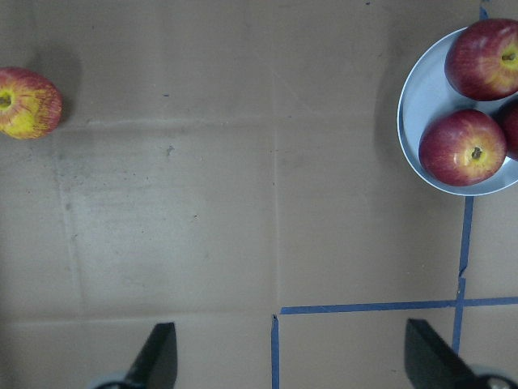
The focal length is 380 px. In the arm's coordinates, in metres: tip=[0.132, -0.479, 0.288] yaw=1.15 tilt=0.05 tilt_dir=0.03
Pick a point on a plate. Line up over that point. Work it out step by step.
Plate: pixel (429, 97)
Going straight down, the gripper lands at: (267, 208)
Error right in the image ~ 0.184 m
Error up in the image ~ 0.123 m
Image right, in the arm's axes = (cos(yaw), sin(yaw)) = (cos(1.15), sin(1.15)) = (0.408, 0.913)
Image up, in the arm's axes = (-sin(yaw), cos(yaw)) = (-0.913, 0.408)
Move = error right * image right + error up * image up = 0.184 * (0.408, 0.913) + 0.123 * (-0.913, 0.408) = (-0.037, 0.218) m
New position = tip + move = (0.132, -0.479) + (-0.037, 0.218) = (0.095, -0.261) m
Length of the move = sqrt((-0.037)**2 + 0.218**2) = 0.221 m
Lined up to begin with (within 0.02 m)? 0.221 >= 0.02, so no
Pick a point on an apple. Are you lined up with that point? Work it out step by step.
Apple: pixel (31, 101)
Going straight down, the gripper lands at: (267, 208)
Error right in the image ~ -0.226 m
Error up in the image ~ 0.123 m
Image right, in the arm's axes = (cos(yaw), sin(yaw)) = (cos(1.15), sin(1.15)) = (0.408, 0.913)
Image up, in the arm's axes = (-sin(yaw), cos(yaw)) = (-0.913, 0.408)
Move = error right * image right + error up * image up = -0.226 * (0.408, 0.913) + 0.123 * (-0.913, 0.408) = (-0.205, -0.156) m
New position = tip + move = (0.132, -0.479) + (-0.205, -0.156) = (-0.073, -0.635) m
Length of the move = sqrt((-0.205)**2 + (-0.156)**2) = 0.258 m
Lined up (within 0.02 m)? 0.258 >= 0.02, so no
